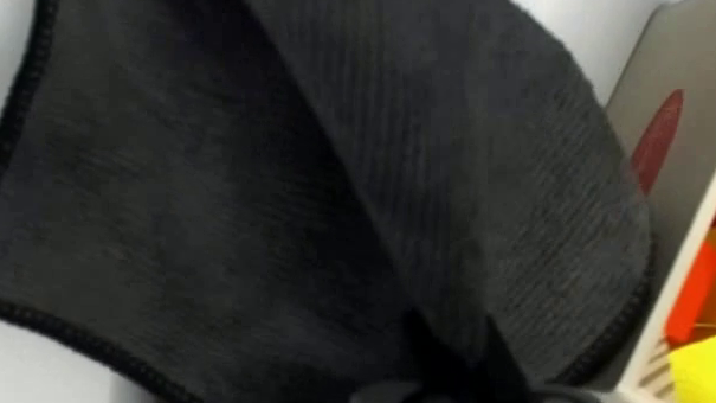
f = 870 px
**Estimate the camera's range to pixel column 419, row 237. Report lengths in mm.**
148 mm

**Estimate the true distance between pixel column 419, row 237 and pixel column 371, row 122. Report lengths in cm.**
2 cm

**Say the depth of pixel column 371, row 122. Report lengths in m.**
0.15 m

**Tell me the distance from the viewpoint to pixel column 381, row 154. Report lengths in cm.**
15 cm

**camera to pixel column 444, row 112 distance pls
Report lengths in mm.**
148 mm

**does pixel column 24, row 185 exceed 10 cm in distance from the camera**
yep

